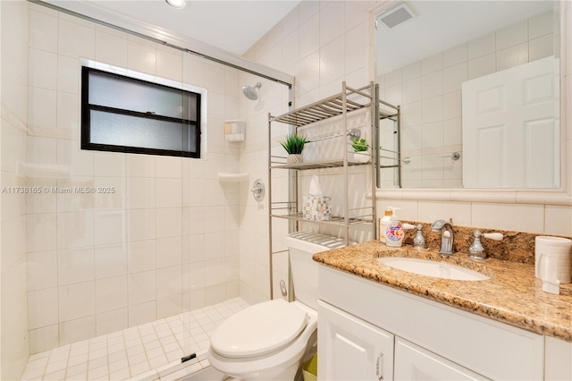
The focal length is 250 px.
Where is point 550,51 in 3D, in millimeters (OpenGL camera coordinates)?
(880, 461, -816)

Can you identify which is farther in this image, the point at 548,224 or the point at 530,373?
the point at 548,224

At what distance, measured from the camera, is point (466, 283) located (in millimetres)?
667

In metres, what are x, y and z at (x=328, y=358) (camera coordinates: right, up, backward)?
(0.16, -0.62, -0.91)

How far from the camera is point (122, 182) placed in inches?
68.9

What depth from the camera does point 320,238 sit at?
4.70 feet

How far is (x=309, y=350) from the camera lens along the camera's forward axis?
48.4 inches

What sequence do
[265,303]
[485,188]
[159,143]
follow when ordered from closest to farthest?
1. [485,188]
2. [265,303]
3. [159,143]

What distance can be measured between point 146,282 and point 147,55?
5.45ft

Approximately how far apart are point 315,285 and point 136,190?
1.45 meters

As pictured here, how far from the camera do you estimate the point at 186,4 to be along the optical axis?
65.9 inches

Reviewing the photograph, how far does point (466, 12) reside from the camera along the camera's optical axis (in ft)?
3.29

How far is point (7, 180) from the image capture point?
119 cm

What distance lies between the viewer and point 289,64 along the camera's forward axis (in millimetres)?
1844

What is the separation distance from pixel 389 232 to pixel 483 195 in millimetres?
371

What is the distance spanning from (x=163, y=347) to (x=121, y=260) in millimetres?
664

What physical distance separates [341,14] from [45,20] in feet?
5.57

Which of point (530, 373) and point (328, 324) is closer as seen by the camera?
point (530, 373)

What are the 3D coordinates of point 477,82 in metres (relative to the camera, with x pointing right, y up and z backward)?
(0.76, 0.43, -0.97)

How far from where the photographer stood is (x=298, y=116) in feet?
5.29

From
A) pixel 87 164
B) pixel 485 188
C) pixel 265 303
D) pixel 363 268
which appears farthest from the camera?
pixel 87 164

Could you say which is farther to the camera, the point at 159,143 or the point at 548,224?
the point at 159,143

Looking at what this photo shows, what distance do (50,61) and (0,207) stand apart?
0.95 meters
